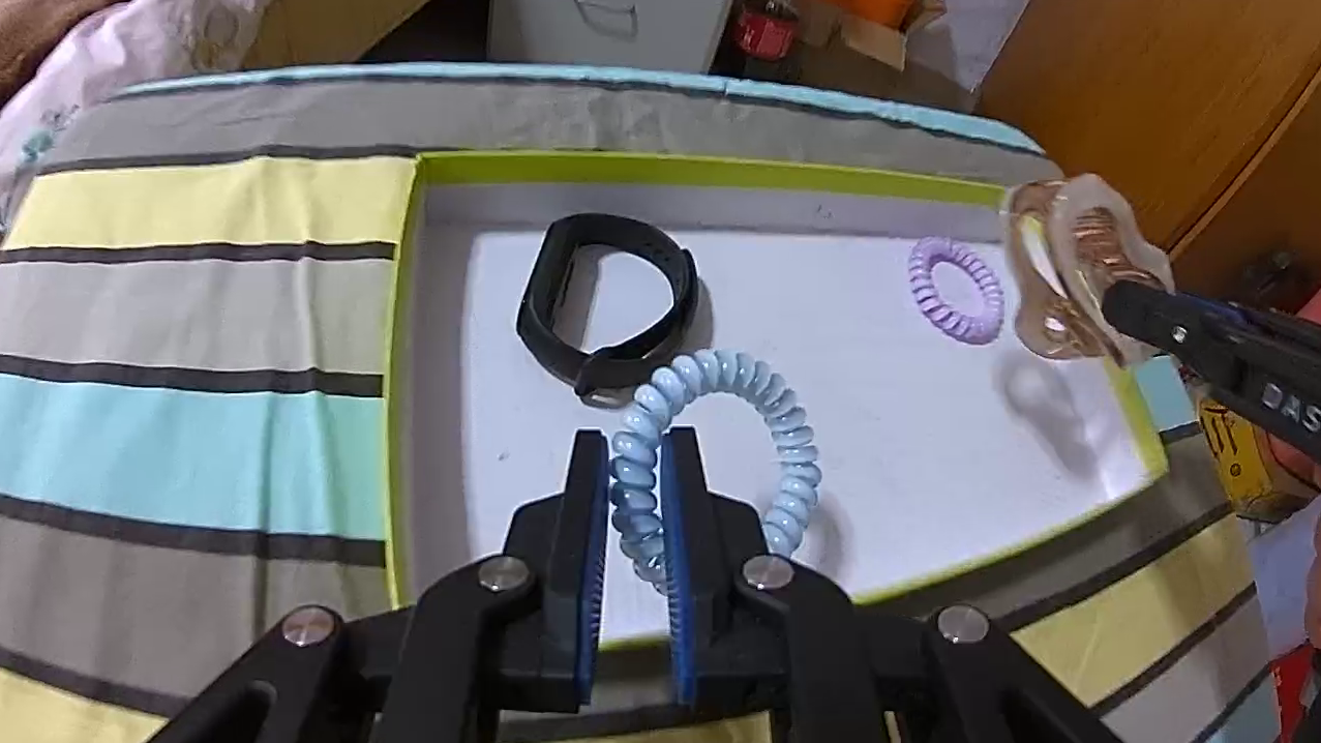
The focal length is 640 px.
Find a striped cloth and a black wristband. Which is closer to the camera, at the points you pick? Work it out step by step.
Striped cloth: at (160, 456), depth ~ 14.9 cm
Black wristband: at (626, 363), depth ~ 18.4 cm
Compare the depths: 14.9 < 18.4
Closer: striped cloth
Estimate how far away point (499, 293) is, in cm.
20.8
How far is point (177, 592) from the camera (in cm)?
12.8
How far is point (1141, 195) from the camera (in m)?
0.639
